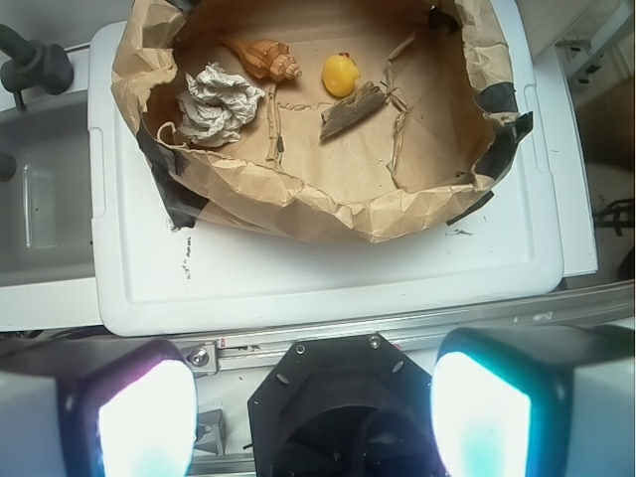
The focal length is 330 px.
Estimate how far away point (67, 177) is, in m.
0.288
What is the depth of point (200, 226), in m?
0.266
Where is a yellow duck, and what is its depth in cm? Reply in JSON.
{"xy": [341, 72], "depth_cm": 26.2}
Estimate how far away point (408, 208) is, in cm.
16.7
